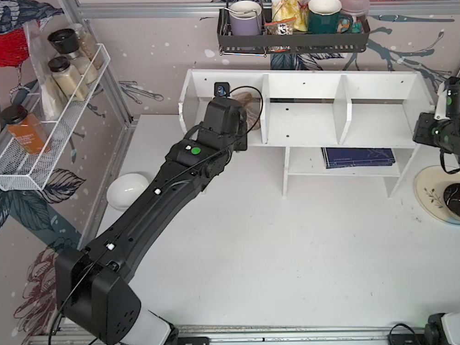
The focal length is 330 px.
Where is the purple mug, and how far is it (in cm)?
(244, 15), 81.6 cm
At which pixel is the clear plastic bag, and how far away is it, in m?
(37, 36), 0.738 m
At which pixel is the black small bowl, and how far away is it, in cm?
(459, 200), 96.2 cm
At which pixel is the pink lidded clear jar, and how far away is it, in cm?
(356, 4), 86.3 cm
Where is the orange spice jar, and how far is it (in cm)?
(24, 127), 66.5 cm
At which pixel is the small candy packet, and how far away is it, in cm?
(285, 28), 85.9 cm
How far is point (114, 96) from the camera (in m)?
1.176
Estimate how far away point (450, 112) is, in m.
0.606
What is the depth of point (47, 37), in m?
0.793
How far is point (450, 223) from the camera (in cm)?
94.4
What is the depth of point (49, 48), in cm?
78.8
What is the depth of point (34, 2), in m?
0.805
